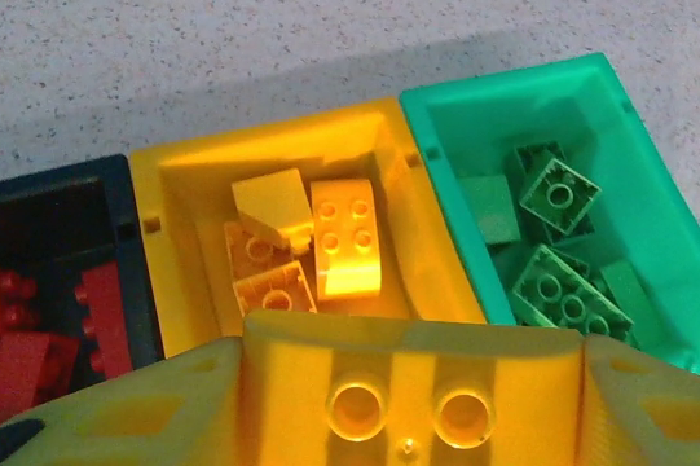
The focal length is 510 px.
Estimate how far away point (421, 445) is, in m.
0.078
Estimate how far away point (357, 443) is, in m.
0.078
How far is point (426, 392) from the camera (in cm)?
7.7
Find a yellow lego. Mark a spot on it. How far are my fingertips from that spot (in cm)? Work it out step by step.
Where the fingertips would meet: pixel (409, 370), depth ≈ 9.3 cm
Yellow lego: pixel (346, 238), depth ≈ 24.5 cm
Ahead = object depth − fingertip depth = 24.5 − 9.3 = 15.2 cm
Right of the fingertips ≈ -2.9 cm
Down from the fingertips ≈ -0.8 cm
Total distance = √(ahead² + right² + down²) = √(15.2² + (-2.9)² + (-0.8)²) = 15.5 cm
